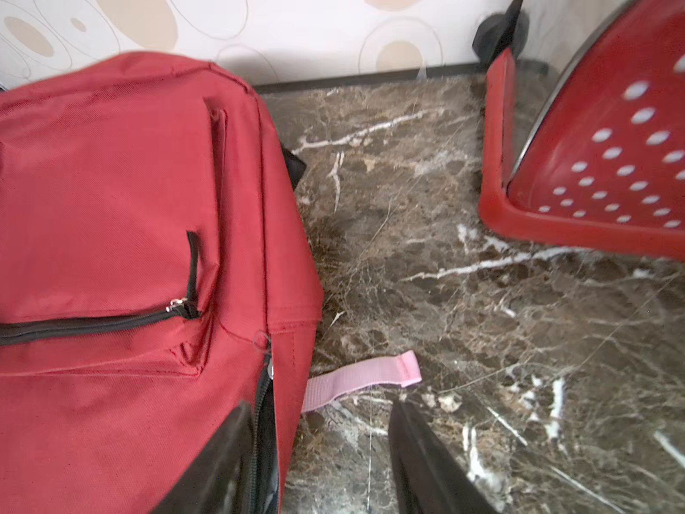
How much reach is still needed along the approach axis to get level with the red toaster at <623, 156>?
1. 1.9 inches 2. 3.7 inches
2. 3.7 inches
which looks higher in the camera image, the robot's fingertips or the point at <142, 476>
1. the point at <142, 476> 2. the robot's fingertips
2. the robot's fingertips
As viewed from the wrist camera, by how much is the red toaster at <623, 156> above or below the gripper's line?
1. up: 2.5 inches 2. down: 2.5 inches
1. up: 2.5 inches
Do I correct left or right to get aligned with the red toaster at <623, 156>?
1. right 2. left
1. right
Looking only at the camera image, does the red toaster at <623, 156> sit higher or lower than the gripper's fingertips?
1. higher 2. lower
1. higher
